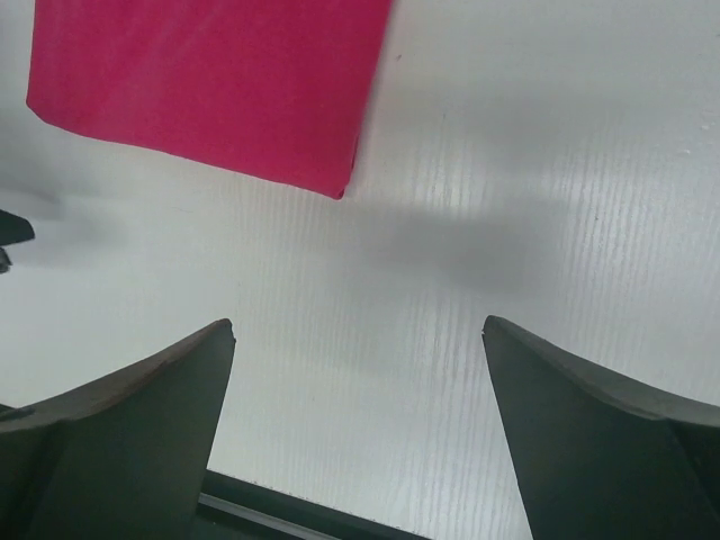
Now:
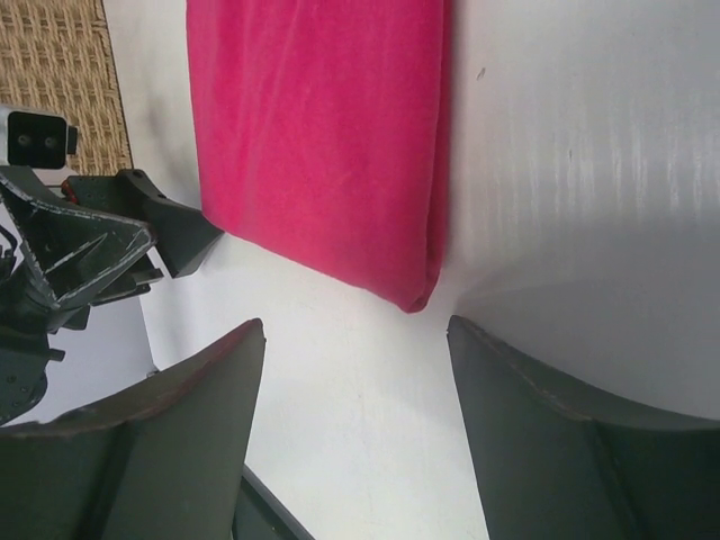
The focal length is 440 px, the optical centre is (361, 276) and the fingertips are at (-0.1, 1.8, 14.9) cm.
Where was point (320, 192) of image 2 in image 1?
[263, 106]
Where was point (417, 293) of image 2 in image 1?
[342, 187]
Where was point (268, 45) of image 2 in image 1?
out of view
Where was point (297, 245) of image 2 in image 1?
[218, 149]
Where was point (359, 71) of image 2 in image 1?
[321, 17]
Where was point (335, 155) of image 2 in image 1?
[287, 78]
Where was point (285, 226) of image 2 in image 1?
[206, 129]
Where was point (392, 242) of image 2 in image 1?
[329, 150]
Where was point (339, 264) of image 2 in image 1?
[265, 165]
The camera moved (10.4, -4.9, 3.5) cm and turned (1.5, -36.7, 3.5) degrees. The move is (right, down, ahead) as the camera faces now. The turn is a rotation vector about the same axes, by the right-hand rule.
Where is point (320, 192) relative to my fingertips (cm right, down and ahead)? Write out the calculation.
Same point in image 1: (263, 106)
Lens distortion: small
With the camera's turn undone = (263, 106) rotated by (-1.5, 36.7, -3.5) degrees = (546, 107)
Disparity in x = 546 − 320 = 226 px
Pixels from centre = 546 − 361 = 185 px
Depth = (focal length × move right − pixels from centre × move ahead) / disparity = (440 × 10.4 − 185 × 3.5) / 226 = (4576 − 647.5) / 226 = 3928.5 / 226 = 17.4 cm
Right of the camera = (x − centre x) × depth / focal length = (320 − 361) × 17.4 / 440 = -1.6 cm
Down from the camera = (y − centre y) × depth / focal length = (192 − 276) × 17.4 / 440 = -3.3 cm
Offset = (right, down, depth) − fingertips = (-1.6, -3.3, 17.4) − (-0.1, 1.8, 14.9) = (-1.5, -5.1, 2.5) cm
Would the fingertips close on that exact spot? no
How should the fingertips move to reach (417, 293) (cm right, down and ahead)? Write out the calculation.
Same point in image 1: (342, 187)
Lens distortion: small
With the camera's turn undone = (342, 187) rotated by (-1.5, 36.7, -3.5) degrees = (652, 174)
Disparity in x = 652 − 417 = 235 px
Pixels from centre = 652 − 361 = 291 px
Depth = (focal length × move right − pixels from centre × move ahead) / disparity = (440 × 10.4 − 291 × 3.5) / 235 = (4576 − 1018.5) / 235 = 3557.5 / 235 = 15.1 cm
Right of the camera = (x − centre x) × depth / focal length = (417 − 361) × 15.1 / 440 = 1.9 cm
Down from the camera = (y − centre y) × depth / focal length = (293 − 276) × 15.1 / 440 = 0.6 cm
Offset = (right, down, depth) − fingertips = (1.9, 0.6, 15.1) − (-0.1, 1.8, 14.9) = (2.0, -1.2, 0.2) cm
Would the fingertips close on that exact spot? maybe
